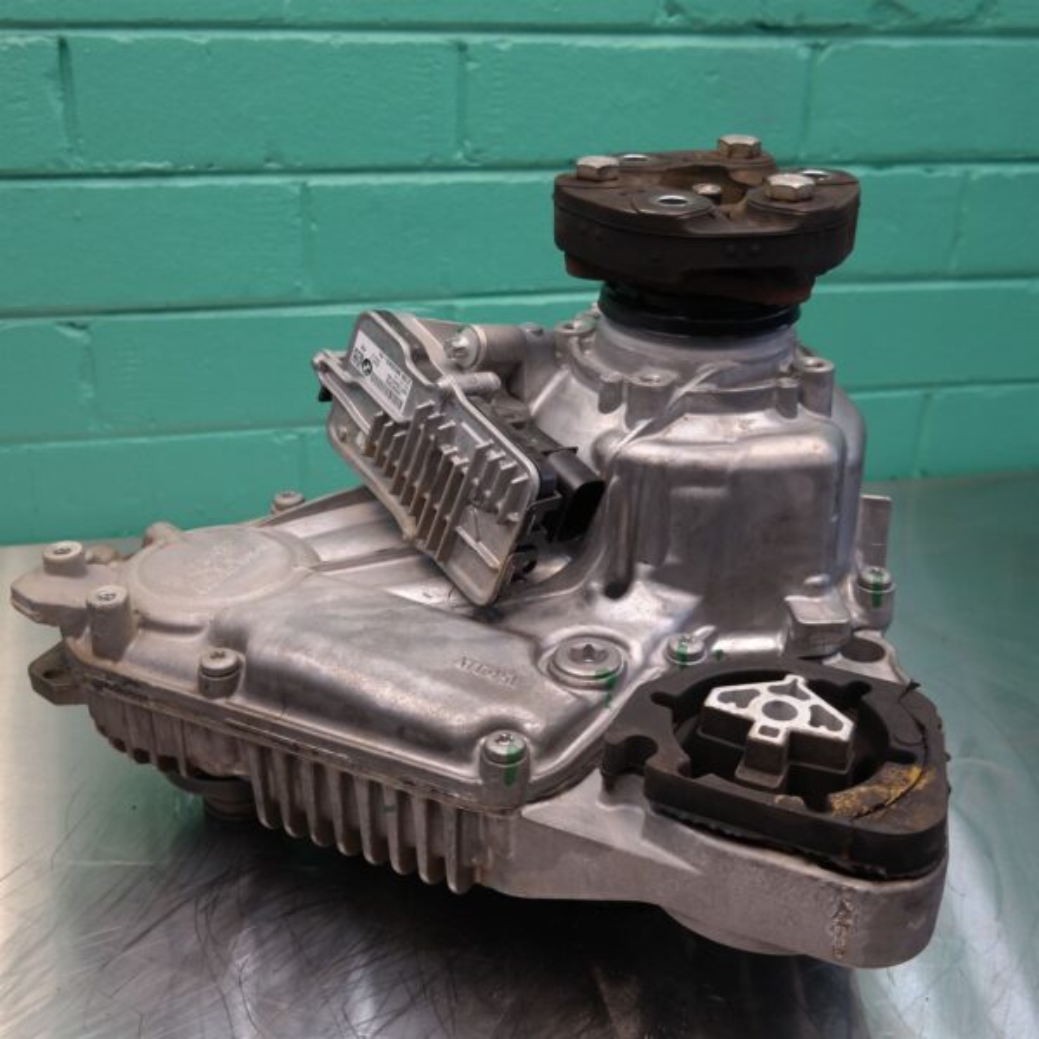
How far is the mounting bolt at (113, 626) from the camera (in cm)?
51.9
